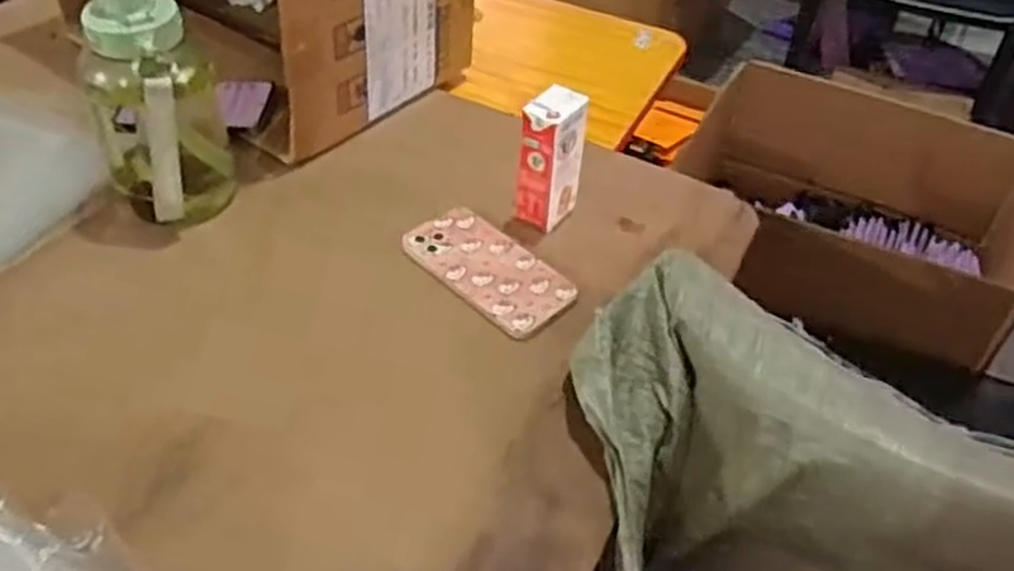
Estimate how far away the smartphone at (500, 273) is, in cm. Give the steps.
Opposite edges: (426, 221), (553, 319)
Real span across the view ≈ 14.7 cm
Span in pixels = √((553 − 426)² + (319 − 221)²) = 160 px
Focal length ≈ 840 px
Depth = focal length × real span ÷ span in pixels = 840 × 14.7 ÷ 160 = 77.2 cm
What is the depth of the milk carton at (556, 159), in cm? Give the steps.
Opposite edges: (558, 84), (543, 233)
Real span across the view ≈ 14.3 cm
Span in pixels = √((558 − 543)² + (233 − 84)²) = 150 px
Depth = focal length × real span ÷ span in pixels = 840 × 14.3 ÷ 150 = 80.1 cm
